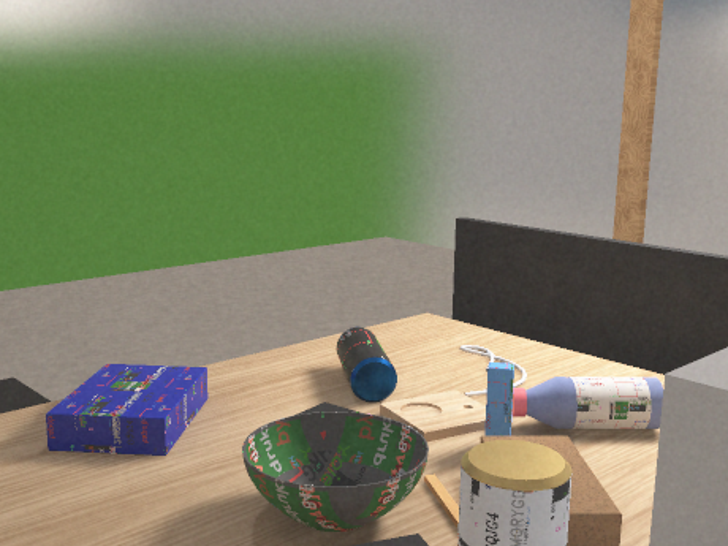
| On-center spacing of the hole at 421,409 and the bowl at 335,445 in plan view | 22 centimetres |
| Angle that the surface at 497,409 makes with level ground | 90° |
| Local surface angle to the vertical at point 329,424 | 16° |
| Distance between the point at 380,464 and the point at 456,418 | 16 centimetres |
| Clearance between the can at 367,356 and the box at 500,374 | 13 centimetres |
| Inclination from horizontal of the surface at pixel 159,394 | 0° |
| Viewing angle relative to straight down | 78° |
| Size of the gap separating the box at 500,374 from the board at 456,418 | 2 centimetres |
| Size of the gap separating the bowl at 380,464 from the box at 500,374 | 12 centimetres |
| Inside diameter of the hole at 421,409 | 4 centimetres |
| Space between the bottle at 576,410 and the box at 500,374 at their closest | 3 centimetres |
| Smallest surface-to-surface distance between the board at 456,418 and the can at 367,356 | 2 centimetres |
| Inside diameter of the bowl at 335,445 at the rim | 15 centimetres |
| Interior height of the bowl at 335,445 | 5 centimetres |
